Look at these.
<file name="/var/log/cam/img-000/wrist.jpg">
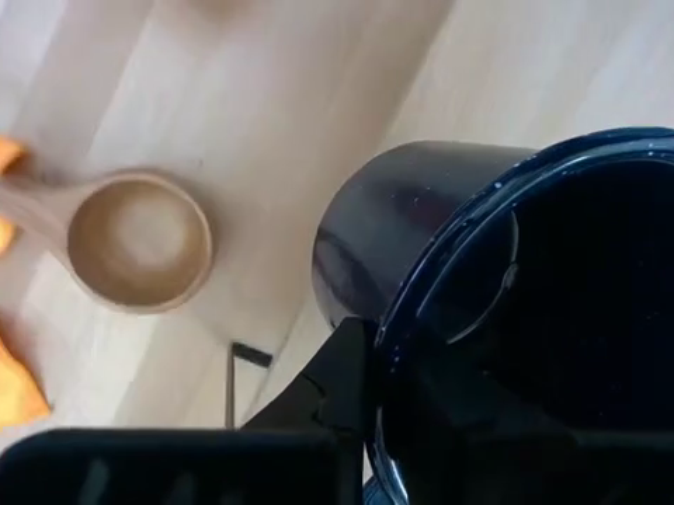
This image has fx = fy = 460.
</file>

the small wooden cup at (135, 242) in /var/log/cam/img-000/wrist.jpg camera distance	31 centimeters.
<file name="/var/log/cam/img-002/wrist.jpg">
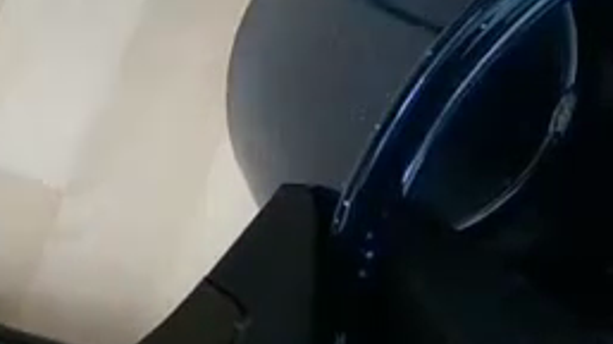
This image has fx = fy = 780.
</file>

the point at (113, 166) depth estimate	30 centimeters.
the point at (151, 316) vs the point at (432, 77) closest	The point at (432, 77).
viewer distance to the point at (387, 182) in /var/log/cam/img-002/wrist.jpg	9 centimeters.
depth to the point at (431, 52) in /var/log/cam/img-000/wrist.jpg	37 centimeters.
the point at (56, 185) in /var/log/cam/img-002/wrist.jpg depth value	30 centimeters.
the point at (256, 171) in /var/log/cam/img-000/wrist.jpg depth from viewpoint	35 centimeters.
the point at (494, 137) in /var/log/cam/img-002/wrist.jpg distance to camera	17 centimeters.
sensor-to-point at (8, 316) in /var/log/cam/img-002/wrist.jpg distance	30 centimeters.
